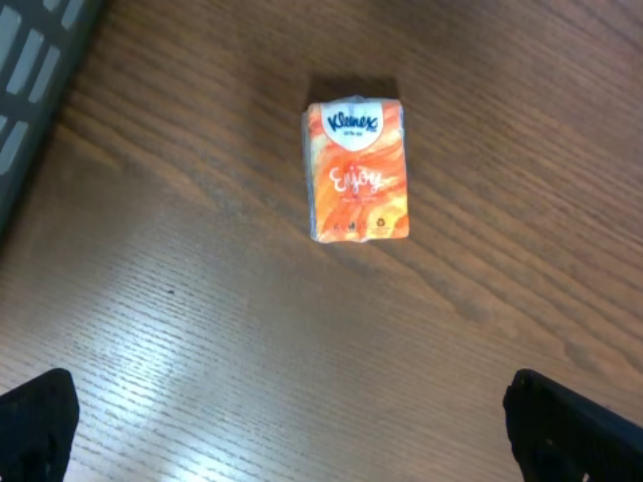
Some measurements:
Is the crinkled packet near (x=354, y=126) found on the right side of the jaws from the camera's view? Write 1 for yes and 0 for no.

1

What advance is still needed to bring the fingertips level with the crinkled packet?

Approx. 16.4 cm.

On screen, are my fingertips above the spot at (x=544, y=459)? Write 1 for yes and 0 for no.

1.

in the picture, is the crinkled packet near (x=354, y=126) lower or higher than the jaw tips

Higher.

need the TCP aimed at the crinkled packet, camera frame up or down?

Up.

